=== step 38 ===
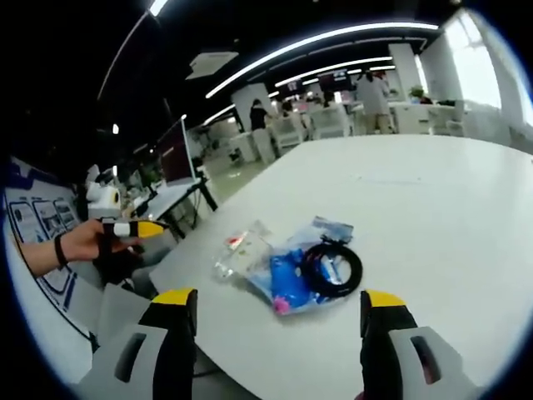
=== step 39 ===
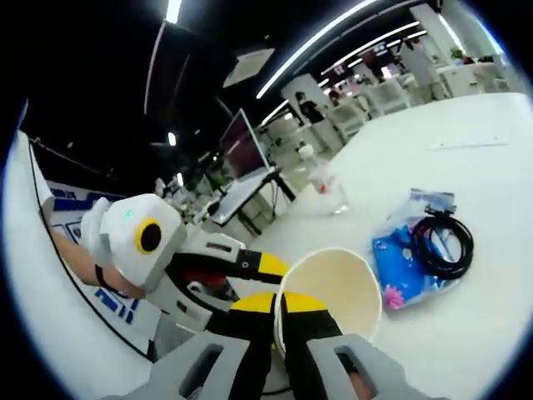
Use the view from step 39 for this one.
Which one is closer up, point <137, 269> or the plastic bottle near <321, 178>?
point <137, 269>
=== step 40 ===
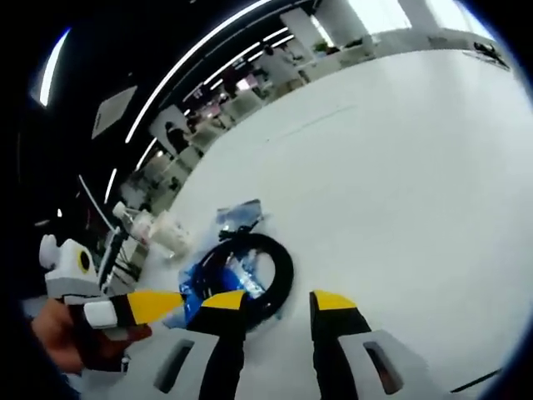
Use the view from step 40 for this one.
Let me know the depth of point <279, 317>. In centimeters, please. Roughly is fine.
14 centimeters
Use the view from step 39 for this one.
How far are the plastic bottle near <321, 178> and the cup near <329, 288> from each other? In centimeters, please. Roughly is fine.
30 centimeters
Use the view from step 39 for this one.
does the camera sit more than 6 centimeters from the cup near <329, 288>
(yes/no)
yes
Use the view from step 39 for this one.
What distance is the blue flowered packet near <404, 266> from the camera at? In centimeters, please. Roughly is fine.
18 centimeters
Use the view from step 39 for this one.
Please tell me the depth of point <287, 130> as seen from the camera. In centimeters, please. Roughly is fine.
460 centimeters
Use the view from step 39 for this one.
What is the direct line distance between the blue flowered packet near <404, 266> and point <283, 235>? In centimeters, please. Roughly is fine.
37 centimeters
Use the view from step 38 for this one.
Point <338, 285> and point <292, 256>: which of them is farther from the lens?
point <292, 256>
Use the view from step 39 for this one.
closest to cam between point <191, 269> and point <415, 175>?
point <191, 269>
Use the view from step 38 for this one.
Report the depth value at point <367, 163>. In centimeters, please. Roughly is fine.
60 centimeters
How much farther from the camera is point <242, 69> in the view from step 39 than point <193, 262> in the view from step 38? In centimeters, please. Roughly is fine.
187 centimeters
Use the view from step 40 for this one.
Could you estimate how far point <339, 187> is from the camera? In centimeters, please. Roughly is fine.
20 centimeters
